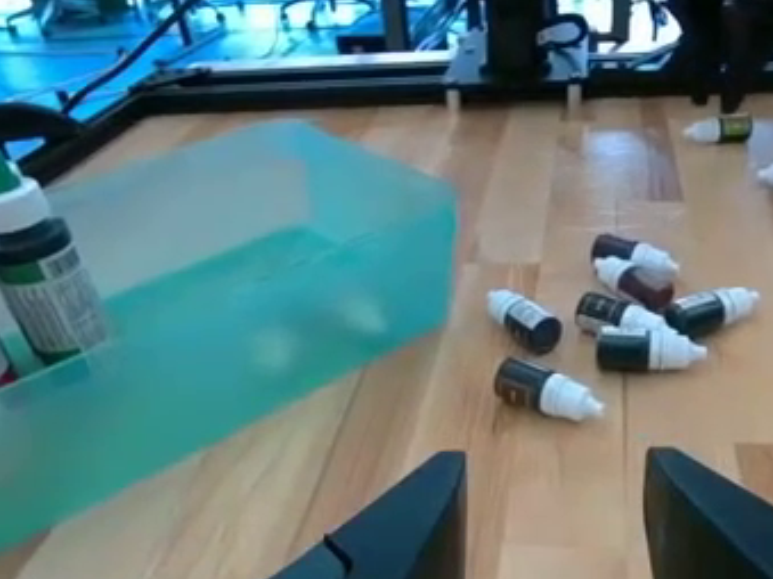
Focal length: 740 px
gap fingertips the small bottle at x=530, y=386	8 inches
